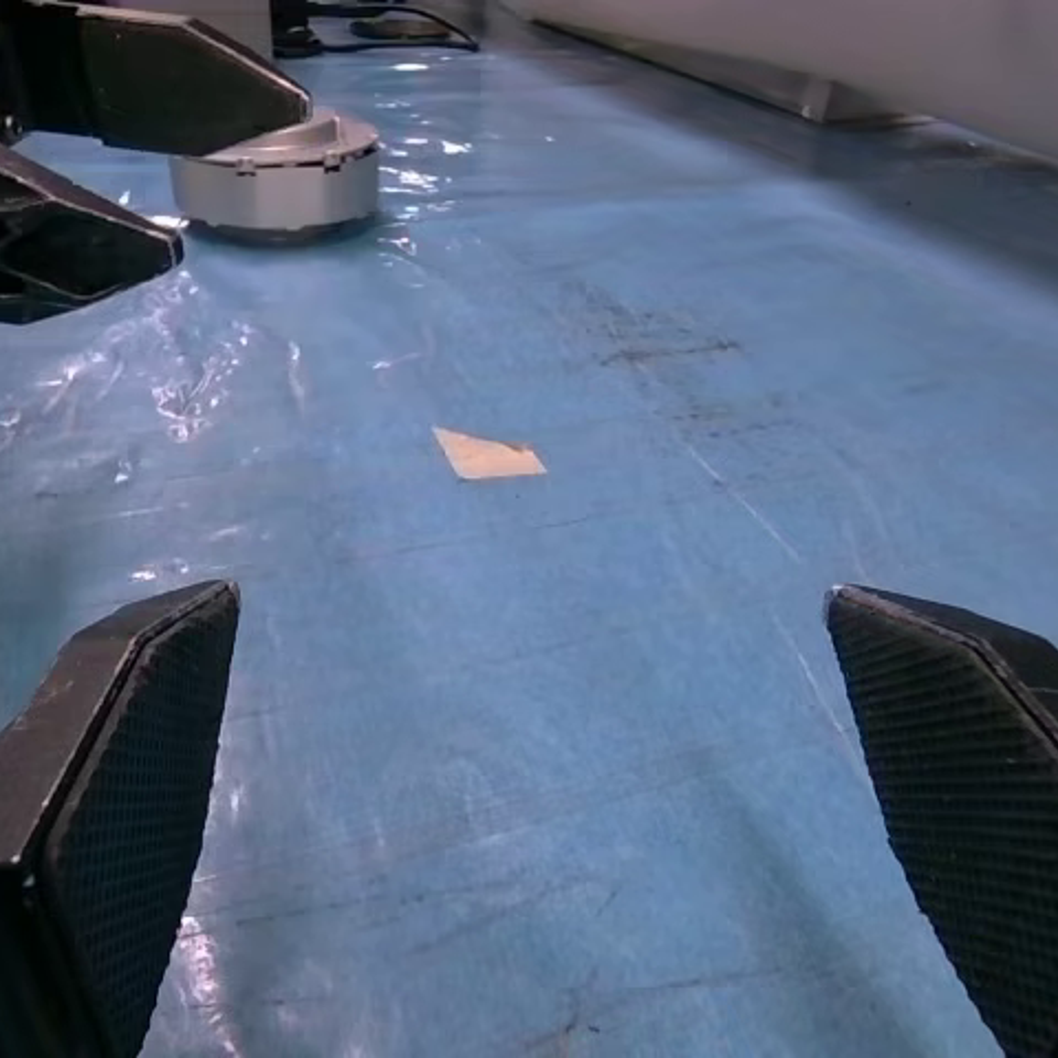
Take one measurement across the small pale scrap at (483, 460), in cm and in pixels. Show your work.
Physical span ≈ 2.8 cm
Edge pixels: (443, 452), (545, 473)
Span in pixels = √((545 - 443)² + (473 - 452)²) = 104 px
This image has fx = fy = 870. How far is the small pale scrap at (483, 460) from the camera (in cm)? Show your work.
Depth = focal length · physical span / span in pixels = 870 · 2.8 / 104 = 23.4 cm
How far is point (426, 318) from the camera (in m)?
0.310
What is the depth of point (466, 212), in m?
0.411
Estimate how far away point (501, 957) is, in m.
0.128
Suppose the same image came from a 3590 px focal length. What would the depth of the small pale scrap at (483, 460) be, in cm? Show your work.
Depth = focal length · physical span / span in pixels = 3590 · 2.8 / 104 = 96.7 cm
